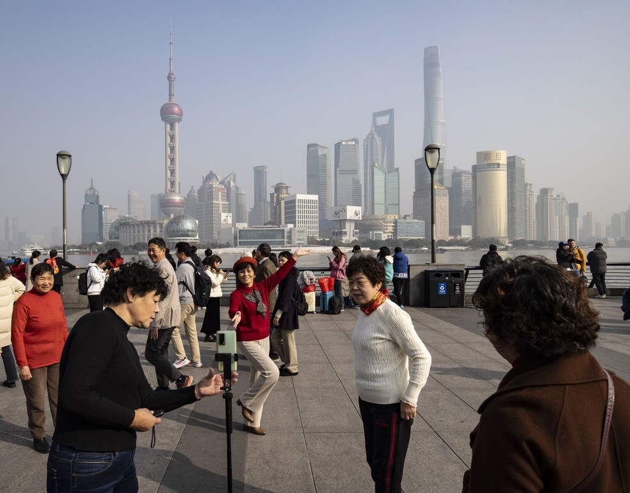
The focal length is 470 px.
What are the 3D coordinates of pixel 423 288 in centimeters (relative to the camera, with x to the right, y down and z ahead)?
(314, 121, 1358)

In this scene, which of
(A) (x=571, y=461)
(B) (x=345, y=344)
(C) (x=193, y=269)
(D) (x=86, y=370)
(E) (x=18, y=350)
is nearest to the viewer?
(A) (x=571, y=461)

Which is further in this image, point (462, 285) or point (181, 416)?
point (462, 285)

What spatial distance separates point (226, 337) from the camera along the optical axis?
2979 millimetres

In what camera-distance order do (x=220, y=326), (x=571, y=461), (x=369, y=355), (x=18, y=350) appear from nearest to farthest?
(x=571, y=461) → (x=369, y=355) → (x=18, y=350) → (x=220, y=326)

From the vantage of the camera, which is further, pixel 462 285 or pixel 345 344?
pixel 462 285

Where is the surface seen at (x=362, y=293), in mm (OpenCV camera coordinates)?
(314, 310, 3090)

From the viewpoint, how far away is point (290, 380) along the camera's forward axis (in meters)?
6.40

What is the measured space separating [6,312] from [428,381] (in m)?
5.25

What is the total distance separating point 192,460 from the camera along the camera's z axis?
3.99 meters

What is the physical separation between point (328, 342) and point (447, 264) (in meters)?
5.88

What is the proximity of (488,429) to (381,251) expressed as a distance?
11.4 meters

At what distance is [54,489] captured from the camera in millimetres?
2070

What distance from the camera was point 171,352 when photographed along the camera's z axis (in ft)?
27.0

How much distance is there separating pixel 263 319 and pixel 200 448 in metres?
1.32

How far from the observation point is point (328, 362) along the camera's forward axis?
24.2ft

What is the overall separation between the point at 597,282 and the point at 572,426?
15516mm

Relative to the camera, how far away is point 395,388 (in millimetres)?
2891

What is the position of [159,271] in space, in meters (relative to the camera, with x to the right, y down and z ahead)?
(-0.85, 0.14, 2.58)

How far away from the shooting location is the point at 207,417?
5105 mm

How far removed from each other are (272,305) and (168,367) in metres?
2.61

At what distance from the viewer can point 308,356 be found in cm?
777

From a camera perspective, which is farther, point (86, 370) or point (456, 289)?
point (456, 289)
